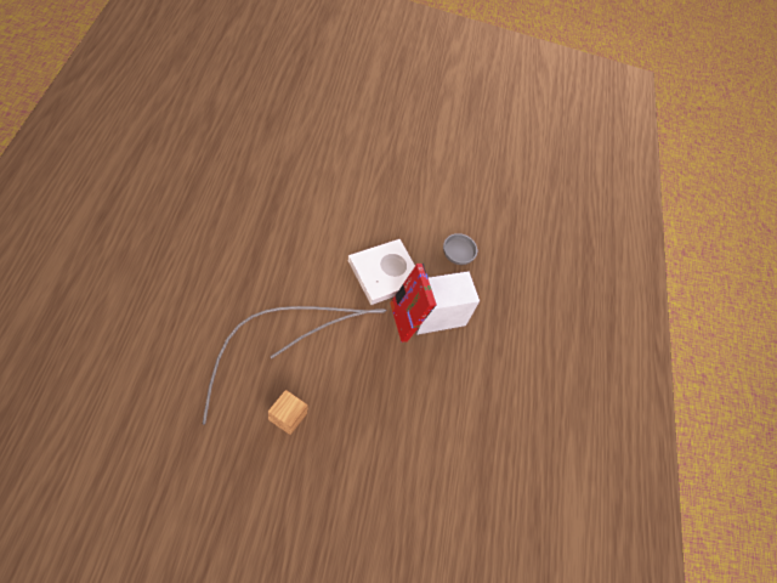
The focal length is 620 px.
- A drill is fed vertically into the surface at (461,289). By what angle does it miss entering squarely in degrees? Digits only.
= 0
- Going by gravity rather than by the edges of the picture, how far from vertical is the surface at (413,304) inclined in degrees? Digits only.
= 12
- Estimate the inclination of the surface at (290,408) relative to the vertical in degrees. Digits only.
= 90
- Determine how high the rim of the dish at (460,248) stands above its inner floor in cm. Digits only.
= 0.9
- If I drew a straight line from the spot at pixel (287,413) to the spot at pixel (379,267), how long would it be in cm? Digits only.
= 24.5
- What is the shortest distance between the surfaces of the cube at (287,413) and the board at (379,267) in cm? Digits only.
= 17.2
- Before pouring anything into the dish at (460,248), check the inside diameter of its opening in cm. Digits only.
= 4.7
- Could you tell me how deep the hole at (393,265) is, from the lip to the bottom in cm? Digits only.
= 1.3
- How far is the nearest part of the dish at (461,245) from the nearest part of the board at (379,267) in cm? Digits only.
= 5.4
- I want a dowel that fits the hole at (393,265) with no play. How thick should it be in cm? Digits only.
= 3.8
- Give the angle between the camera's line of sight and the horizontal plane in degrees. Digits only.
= 60
